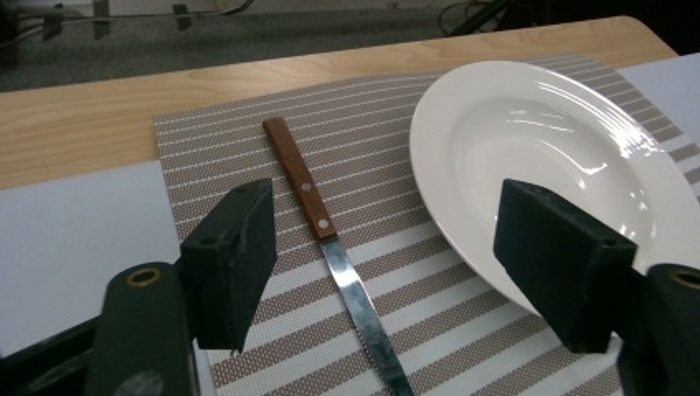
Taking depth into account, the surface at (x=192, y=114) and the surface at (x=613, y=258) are 271 mm apart.
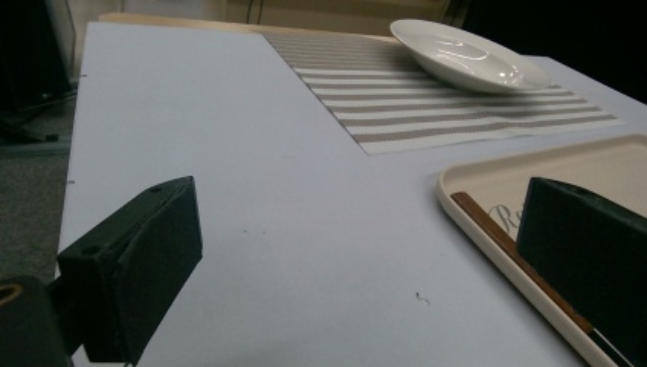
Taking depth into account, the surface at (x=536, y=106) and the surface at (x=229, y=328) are 467 mm apart.
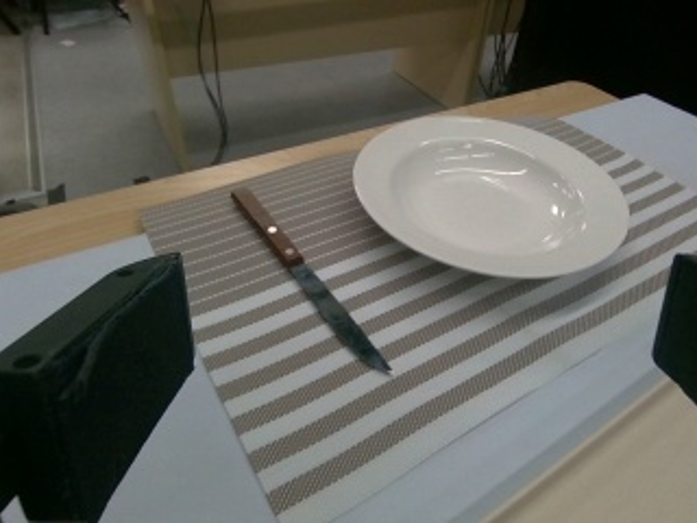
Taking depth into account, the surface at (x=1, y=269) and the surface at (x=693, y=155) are 648 mm apart.
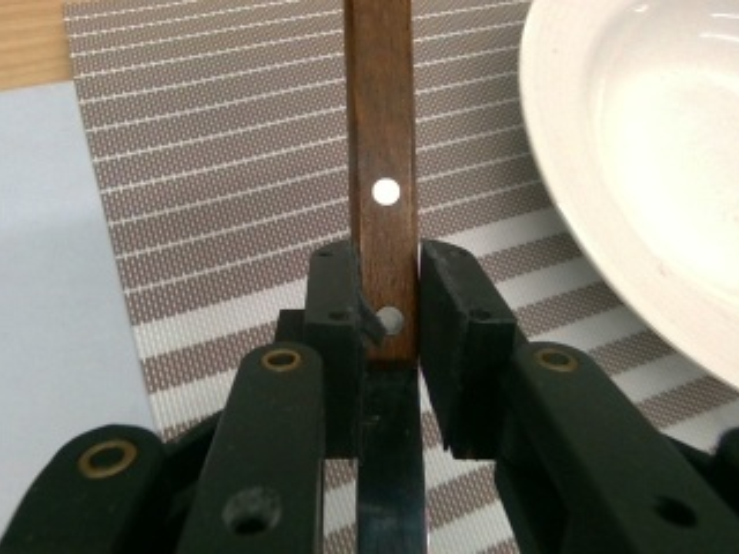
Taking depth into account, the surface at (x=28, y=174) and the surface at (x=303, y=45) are 118 mm apart.
